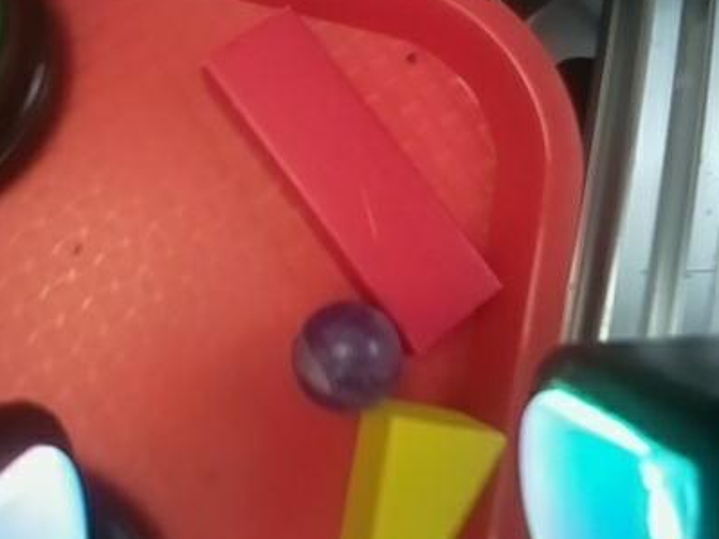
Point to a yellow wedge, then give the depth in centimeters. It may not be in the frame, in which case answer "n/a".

404,514, 13.0 cm

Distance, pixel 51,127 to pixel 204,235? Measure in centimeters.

5.2 cm.

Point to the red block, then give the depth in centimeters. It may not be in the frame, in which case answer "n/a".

350,204, 15.0 cm

